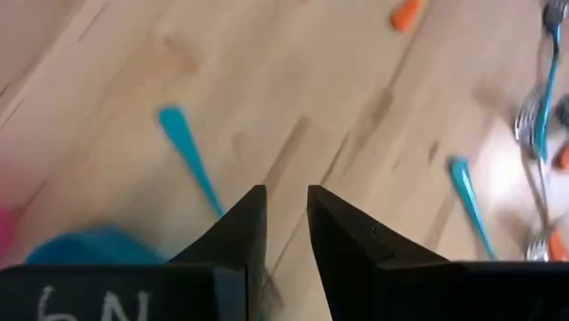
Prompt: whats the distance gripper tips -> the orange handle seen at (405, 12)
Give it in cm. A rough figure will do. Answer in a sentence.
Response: The straight-line distance between the gripper tips and the orange handle seen at (405, 12) is 25cm.

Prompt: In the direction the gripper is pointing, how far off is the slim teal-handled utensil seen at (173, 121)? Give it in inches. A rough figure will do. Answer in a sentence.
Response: Measured along the approach axis, the fingertips are short of the slim teal-handled utensil seen at (173, 121) by 5in.

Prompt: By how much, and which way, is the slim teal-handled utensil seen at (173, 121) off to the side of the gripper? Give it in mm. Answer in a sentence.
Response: The lateral move that lines the hand up with the slim teal-handled utensil seen at (173, 121) is 79mm to the left.

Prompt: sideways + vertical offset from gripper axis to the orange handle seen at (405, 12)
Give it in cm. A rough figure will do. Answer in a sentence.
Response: The sideways and vertical offset from the gripper's axis to the orange handle seen at (405, 12) is 12cm to the right and 7cm up.

